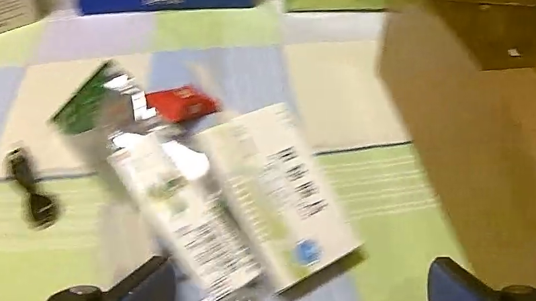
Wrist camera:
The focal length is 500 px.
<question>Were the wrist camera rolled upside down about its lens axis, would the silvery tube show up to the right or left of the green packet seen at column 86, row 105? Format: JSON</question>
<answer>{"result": "left"}</answer>
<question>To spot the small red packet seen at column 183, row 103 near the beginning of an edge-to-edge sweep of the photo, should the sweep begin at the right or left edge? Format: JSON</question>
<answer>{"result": "left"}</answer>
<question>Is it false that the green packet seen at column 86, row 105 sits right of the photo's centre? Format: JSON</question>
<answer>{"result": "yes"}</answer>
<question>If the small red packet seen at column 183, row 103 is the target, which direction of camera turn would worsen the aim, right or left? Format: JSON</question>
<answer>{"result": "right"}</answer>
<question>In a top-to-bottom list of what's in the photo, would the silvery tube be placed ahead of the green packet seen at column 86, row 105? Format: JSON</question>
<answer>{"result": "no"}</answer>
